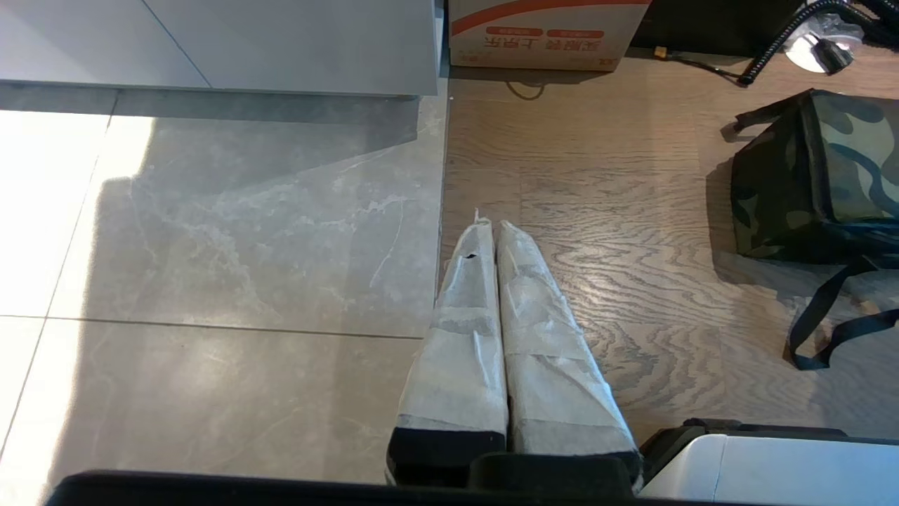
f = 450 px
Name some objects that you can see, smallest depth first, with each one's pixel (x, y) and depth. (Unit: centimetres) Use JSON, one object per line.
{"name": "camouflage bag", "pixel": [820, 185], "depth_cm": 56.4}
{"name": "white cabinet", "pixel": [348, 46], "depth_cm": 59.2}
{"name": "white cabinet", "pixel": [110, 42], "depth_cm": 60.8}
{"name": "cardboard box", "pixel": [560, 34], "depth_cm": 73.3}

